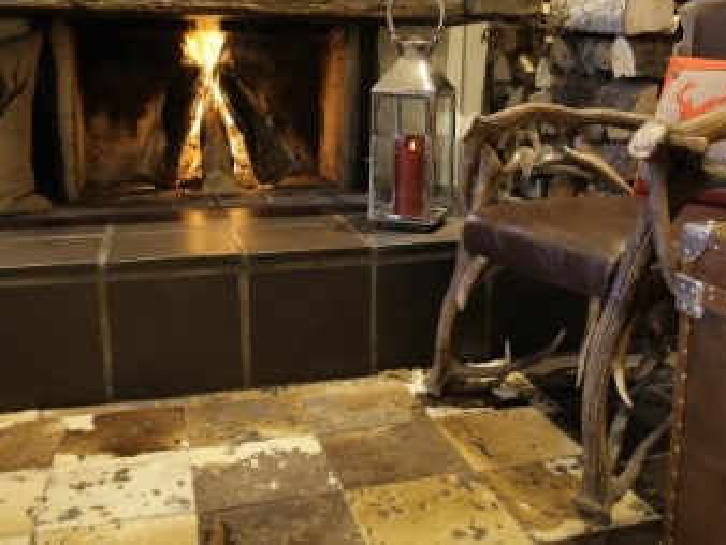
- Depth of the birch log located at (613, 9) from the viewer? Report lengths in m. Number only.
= 2.62
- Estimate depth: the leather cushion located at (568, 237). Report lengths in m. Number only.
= 1.93
